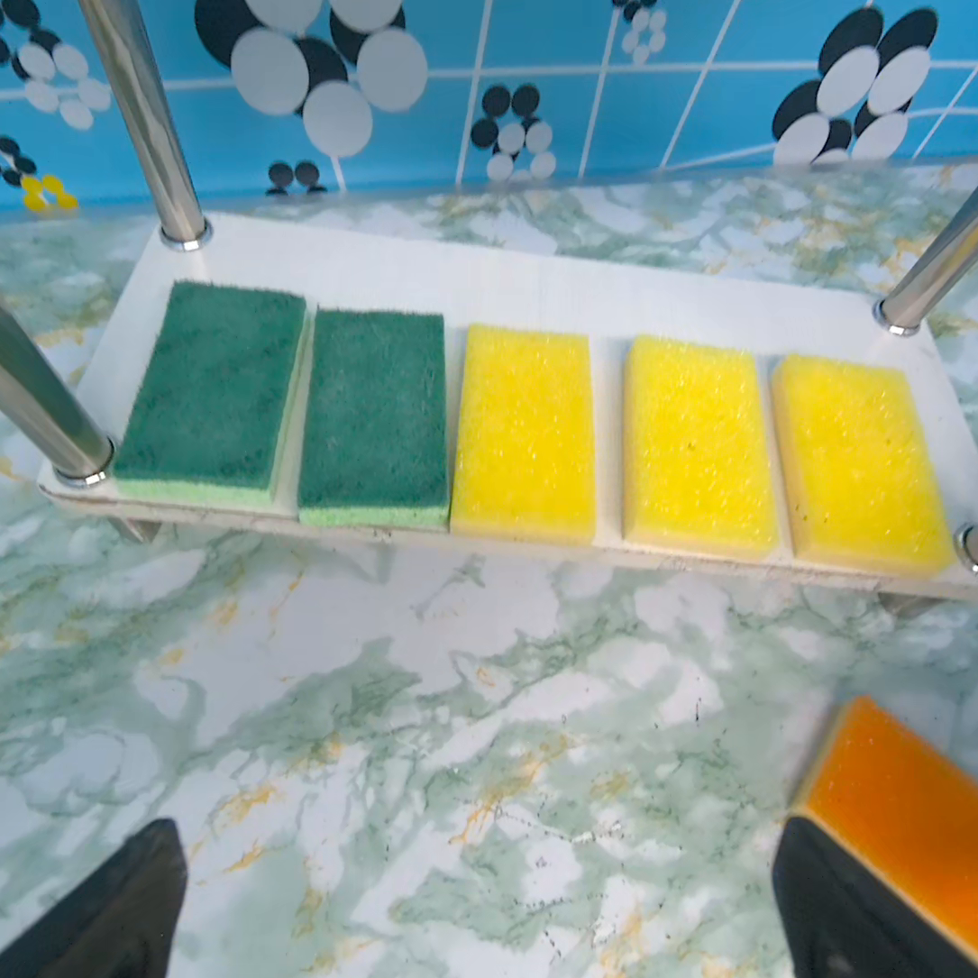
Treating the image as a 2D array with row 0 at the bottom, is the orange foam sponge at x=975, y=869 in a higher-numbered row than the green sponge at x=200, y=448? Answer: no
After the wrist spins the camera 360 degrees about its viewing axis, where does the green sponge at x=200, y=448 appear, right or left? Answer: left
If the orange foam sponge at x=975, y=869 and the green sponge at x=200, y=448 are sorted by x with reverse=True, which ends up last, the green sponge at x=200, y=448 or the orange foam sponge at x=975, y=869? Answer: the green sponge
